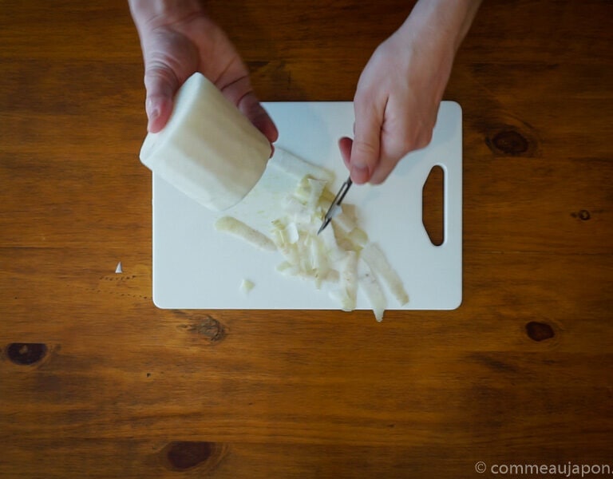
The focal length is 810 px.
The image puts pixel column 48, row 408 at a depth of 95.1 cm.
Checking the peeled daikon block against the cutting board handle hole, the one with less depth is the peeled daikon block.
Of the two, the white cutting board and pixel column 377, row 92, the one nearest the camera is pixel column 377, row 92.
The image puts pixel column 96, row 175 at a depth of 93.8 cm.
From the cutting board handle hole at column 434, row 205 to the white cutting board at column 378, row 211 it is 6.6 cm.
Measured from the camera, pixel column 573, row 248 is 93.8 cm away.
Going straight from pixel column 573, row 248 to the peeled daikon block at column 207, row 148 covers 44.9 cm.
